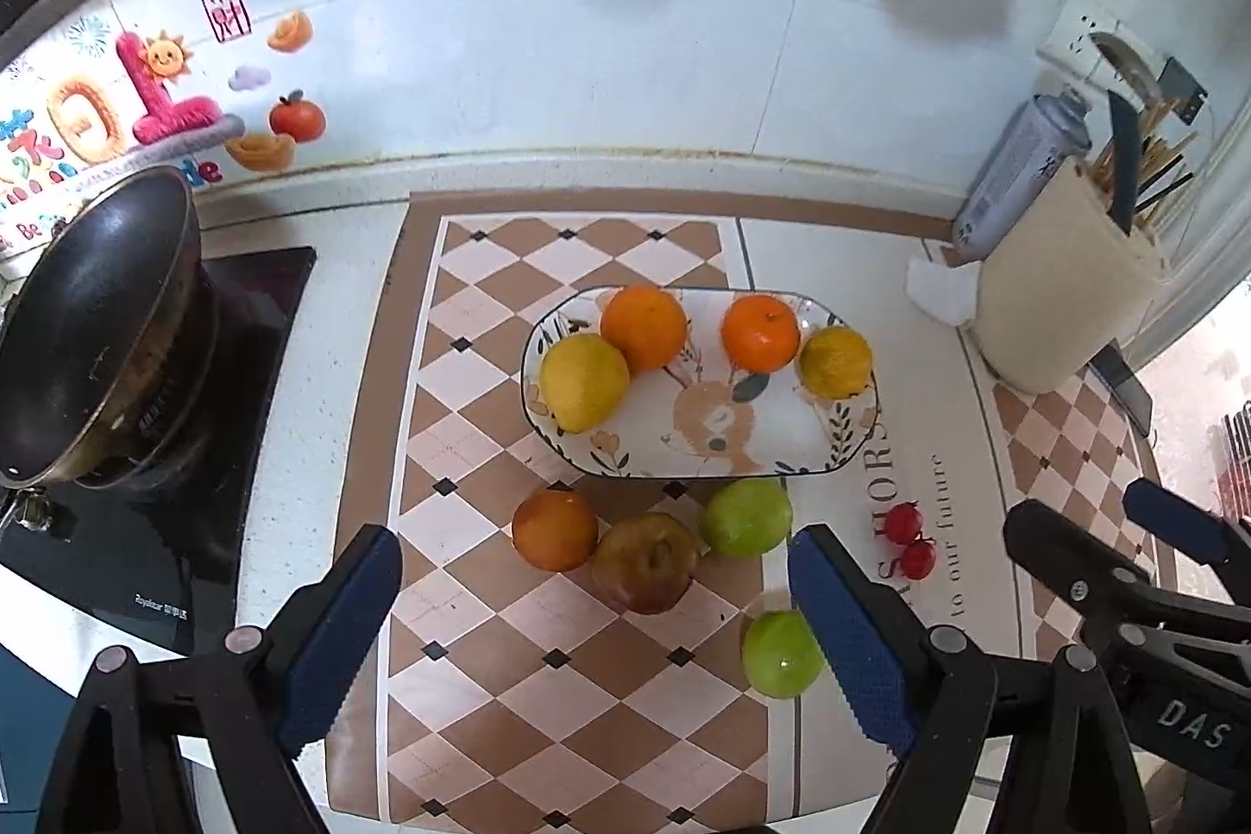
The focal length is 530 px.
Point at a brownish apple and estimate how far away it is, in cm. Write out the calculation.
Position in the image: (648, 555)
Edges: (602, 538), (689, 585)
Span in pixels = √((689 - 602)² + (585 - 538)²) = 99 px
Physical span ≈ 6.0 cm
Distance from the camera = focal length · physical span / span in pixels = 530 · 6.0 / 99 = 32.1 cm
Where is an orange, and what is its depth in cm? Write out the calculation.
Position in the image: (643, 322)
Edges: (618, 292), (672, 359)
Span in pixels = √((672 - 618)² + (359 - 292)²) = 86 px
Physical span ≈ 6.2 cm
Distance from the camera = focal length · physical span / span in pixels = 530 · 6.2 / 86 = 38.2 cm
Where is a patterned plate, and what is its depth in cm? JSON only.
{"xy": [691, 419], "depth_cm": 38.9}
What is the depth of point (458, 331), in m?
0.43
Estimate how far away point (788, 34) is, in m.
0.35
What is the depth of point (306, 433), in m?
0.39
